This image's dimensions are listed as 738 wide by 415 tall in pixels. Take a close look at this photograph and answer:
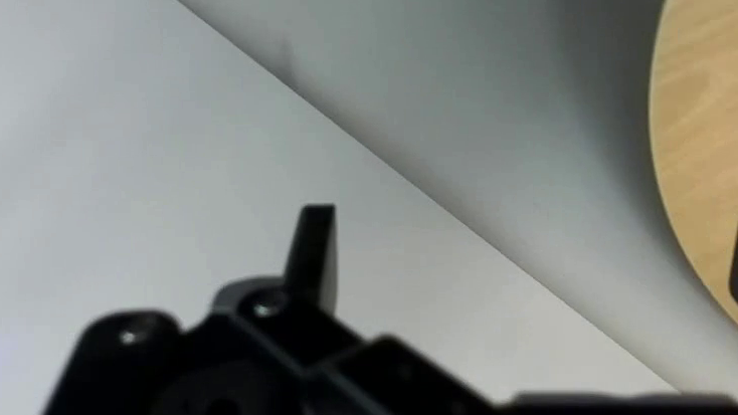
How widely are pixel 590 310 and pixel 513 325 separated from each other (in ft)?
0.30

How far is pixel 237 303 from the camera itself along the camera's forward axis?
11.9 cm

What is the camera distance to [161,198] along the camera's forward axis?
23.72 inches

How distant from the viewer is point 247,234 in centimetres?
61.8

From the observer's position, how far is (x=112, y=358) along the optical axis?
0.10 meters

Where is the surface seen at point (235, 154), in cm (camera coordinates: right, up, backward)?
(-11.5, 4.6, -63.7)

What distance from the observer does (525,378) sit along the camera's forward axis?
26.11 inches

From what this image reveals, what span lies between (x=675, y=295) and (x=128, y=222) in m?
0.50

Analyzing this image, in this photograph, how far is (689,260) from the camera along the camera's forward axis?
65.2cm

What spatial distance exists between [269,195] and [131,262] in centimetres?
12.5

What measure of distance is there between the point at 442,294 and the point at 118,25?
0.37m

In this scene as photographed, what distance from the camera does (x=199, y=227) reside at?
60.7 centimetres

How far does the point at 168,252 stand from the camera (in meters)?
0.59

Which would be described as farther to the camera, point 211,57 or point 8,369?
point 211,57

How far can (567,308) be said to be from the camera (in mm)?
701

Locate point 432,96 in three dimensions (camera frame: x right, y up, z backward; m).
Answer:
(0.061, 0.107, -0.703)

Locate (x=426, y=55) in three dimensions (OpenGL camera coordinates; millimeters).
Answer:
(57, 151, -724)

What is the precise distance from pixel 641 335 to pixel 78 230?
51.6 centimetres

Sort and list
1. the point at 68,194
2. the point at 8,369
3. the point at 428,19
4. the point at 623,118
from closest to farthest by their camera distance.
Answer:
1. the point at 8,369
2. the point at 68,194
3. the point at 428,19
4. the point at 623,118

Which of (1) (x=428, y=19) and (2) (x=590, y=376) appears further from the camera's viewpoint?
(1) (x=428, y=19)

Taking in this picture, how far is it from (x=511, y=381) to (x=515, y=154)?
215mm

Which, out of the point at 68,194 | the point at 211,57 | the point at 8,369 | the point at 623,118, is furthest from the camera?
the point at 623,118

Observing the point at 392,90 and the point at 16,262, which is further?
the point at 392,90
